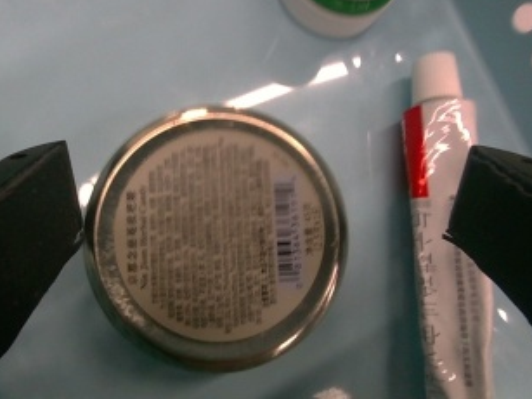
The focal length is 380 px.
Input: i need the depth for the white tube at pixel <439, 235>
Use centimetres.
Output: 11.0 cm.
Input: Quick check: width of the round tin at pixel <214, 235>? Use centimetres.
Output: I'd put it at 6.7 cm.
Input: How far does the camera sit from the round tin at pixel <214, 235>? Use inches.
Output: Around 3.8 in.
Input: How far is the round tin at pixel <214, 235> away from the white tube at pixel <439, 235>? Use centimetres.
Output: Somewhere around 6.7 cm.
